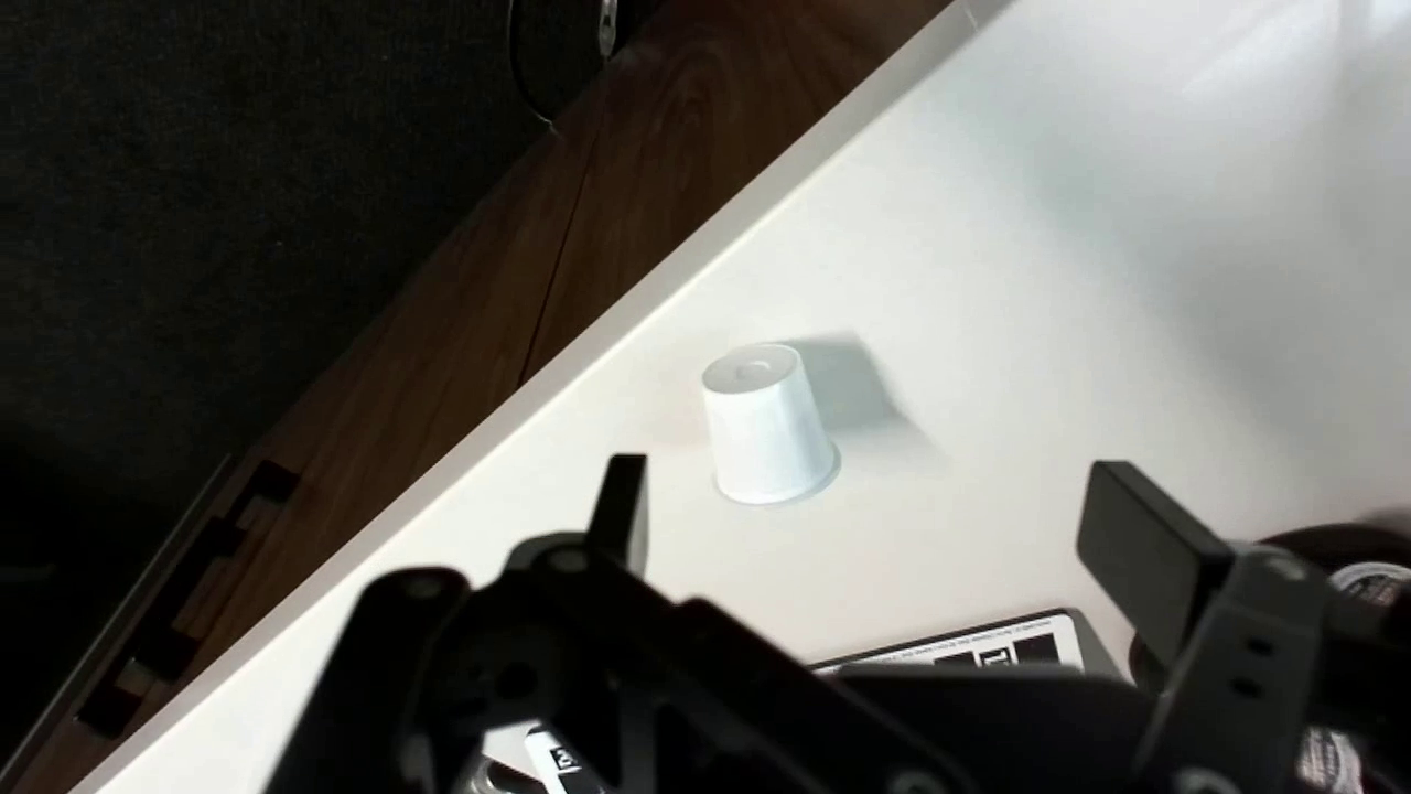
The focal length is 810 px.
1. Can you tell whether the small white cup is broader than 2 inches?
No
